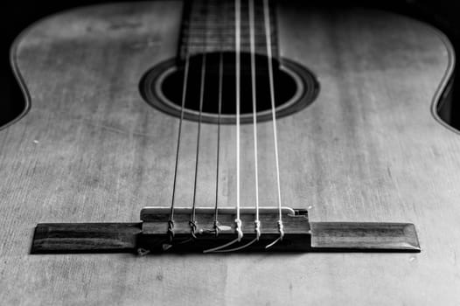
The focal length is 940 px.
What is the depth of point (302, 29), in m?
0.677
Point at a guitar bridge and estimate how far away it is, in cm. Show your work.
Position in the image: (222, 233)
Edges: (36, 233), (414, 233)
Size in the image = 414 − 36 = 378 px
Physical size ≈ 18.8 cm
Distance from the camera = focal length × physical size / size in the image = 940 × 18.8 / 378 = 46.8 cm
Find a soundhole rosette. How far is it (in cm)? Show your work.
Position in the image: (285, 88)
Edges: (140, 88), (318, 88)
Size in the image = 318 − 140 = 178 px
Physical size ≈ 11.9 cm
Distance from the camera = focal length × physical size / size in the image = 940 × 11.9 / 178 = 62.8 cm
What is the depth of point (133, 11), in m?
0.702
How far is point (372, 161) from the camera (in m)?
0.526
